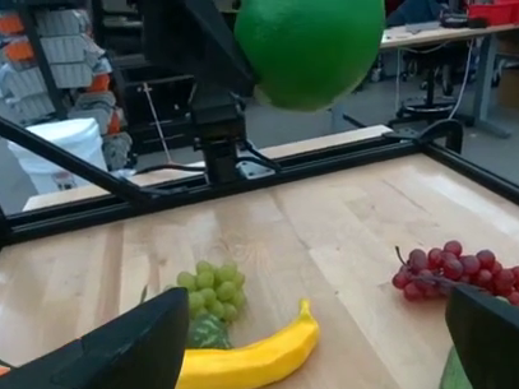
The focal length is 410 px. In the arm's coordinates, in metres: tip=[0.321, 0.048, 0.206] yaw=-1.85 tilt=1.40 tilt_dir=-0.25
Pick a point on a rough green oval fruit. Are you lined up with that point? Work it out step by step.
Rough green oval fruit: pixel (307, 40)
Going straight down, the gripper lands: below the image
Gap right in the image ≈ 0.010 m
Gap up in the image ≈ 0.114 m
Image right, in the arm's axes = (cos(yaw), sin(yaw)) = (cos(-1.85), sin(-1.85)) = (-0.276, -0.961)
Image up, in the arm's axes = (-sin(yaw), cos(yaw)) = (0.961, -0.276)
Move = gap right · image right + gap up · image up = 0.010 · (-0.276, -0.961) + 0.114 · (0.961, -0.276) = (0.107, -0.041) m
Target = tip + move = (0.321, 0.048) + (0.107, -0.041) = (0.428, 0.007) m
Length of the move = √(0.107² + (-0.041)²) = 0.115 m
Lined up (within 0.02 m)? 0.115 ≥ 0.02, so no
